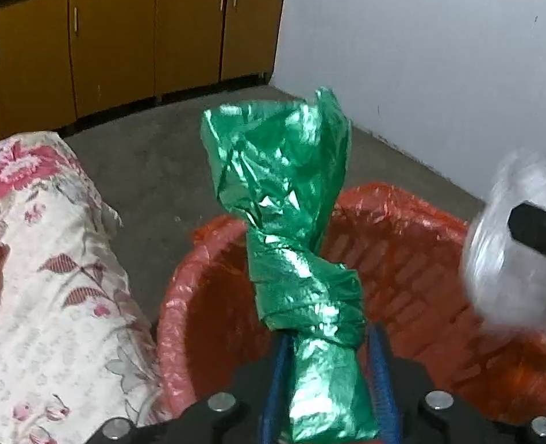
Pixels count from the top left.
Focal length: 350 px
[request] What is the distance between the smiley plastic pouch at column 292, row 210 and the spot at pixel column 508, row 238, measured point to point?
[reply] Not in frame.
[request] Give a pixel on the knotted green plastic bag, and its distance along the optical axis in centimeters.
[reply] column 291, row 218, 11.8 cm
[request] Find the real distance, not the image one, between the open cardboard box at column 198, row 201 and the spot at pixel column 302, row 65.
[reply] Not in the image.
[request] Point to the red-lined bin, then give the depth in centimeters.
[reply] column 406, row 288, 33.9 cm
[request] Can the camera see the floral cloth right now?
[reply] Yep.
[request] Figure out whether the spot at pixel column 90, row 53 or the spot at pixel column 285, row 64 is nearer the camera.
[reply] The spot at pixel column 90, row 53.
